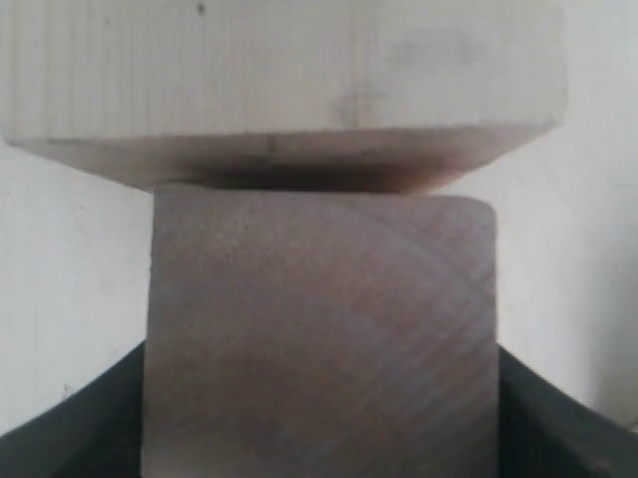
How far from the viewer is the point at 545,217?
0.469 feet

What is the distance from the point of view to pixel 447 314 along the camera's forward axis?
7.7 cm

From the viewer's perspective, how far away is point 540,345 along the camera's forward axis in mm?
143

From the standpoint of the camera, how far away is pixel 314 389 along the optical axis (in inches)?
2.99

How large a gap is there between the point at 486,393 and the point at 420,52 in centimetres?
5.3

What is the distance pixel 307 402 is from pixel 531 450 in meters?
0.03

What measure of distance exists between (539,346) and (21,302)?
15.4cm

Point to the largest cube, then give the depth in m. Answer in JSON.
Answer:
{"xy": [290, 81], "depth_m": 0.068}

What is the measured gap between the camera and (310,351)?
77mm

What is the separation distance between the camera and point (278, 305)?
0.08 metres

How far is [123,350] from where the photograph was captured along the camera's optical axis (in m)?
0.15

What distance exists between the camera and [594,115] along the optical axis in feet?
0.47

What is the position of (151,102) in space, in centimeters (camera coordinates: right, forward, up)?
(-2.3, 6.8, 1.6)

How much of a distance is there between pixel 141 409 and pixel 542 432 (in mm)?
61

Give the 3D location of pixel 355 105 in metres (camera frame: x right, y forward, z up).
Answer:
(0.005, 0.068, 0.016)
